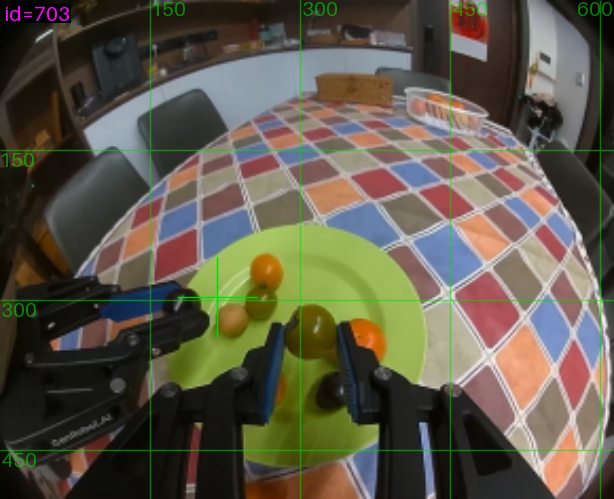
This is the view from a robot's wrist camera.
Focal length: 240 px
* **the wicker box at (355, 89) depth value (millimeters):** 591
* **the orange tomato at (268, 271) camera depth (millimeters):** 203
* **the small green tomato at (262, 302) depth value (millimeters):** 190
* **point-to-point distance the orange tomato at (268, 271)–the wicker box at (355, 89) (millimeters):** 705
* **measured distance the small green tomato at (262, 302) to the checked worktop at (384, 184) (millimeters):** 243
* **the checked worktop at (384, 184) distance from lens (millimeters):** 317
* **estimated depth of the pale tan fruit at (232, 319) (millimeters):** 180
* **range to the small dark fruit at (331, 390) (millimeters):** 140
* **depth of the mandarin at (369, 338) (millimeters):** 150
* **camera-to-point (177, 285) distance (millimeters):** 137
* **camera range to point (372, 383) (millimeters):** 75
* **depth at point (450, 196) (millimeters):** 295
